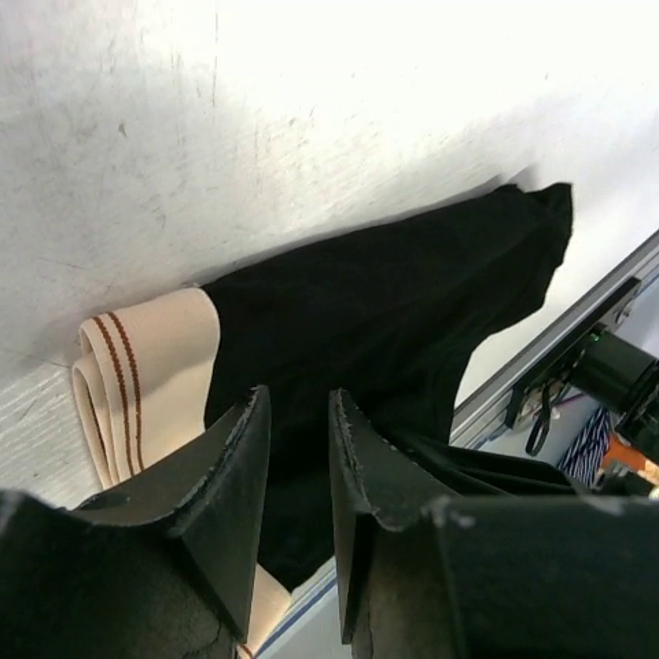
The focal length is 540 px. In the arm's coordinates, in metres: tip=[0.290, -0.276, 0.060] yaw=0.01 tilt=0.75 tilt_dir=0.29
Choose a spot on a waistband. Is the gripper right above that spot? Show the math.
Waistband: pixel (151, 371)
Where the gripper would land: (222, 328)
Error right in the picture ≈ -0.027 m
Error up in the picture ≈ 0.001 m
Picture right, in the arm's axes = (cos(yaw), sin(yaw)) = (cos(0.01), sin(0.01)) = (1.000, 0.010)
Picture up, in the arm's axes = (-sin(yaw), cos(yaw)) = (-0.010, 1.000)
Move = error right · picture right + error up · picture up = -0.027 · (1.000, 0.010) + 0.001 · (-0.010, 1.000) = (-0.027, 0.001) m
Goal = tip + move = (0.290, -0.276) + (-0.027, 0.001) = (0.263, -0.275) m
Distance to move = √((-0.027)² + 0.001²) = 0.027 m
Lined up (within 0.02 m)? 0.027 ≥ 0.02, so no
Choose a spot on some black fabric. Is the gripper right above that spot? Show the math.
Black fabric: pixel (391, 316)
Where the gripper would land: (222, 328)
Error right in the picture ≈ 0.076 m
Error up in the picture ≈ -0.030 m (measured parallel to the ground, though from here the point appears above the landing spot)
Picture right, in the arm's axes = (cos(yaw), sin(yaw)) = (cos(0.01), sin(0.01)) = (1.000, 0.010)
Picture up, in the arm's axes = (-sin(yaw), cos(yaw)) = (-0.010, 1.000)
Move = error right · picture right + error up · picture up = 0.076 · (1.000, 0.010) + (-0.030) · (-0.010, 1.000) = (0.076, -0.029) m
Goal = tip + move = (0.290, -0.276) + (0.076, -0.029) = (0.366, -0.305) m
Distance to move = √(0.076² + (-0.029)²) = 0.081 m
Lined up (within 0.02 m)? 0.081 ≥ 0.02, so no
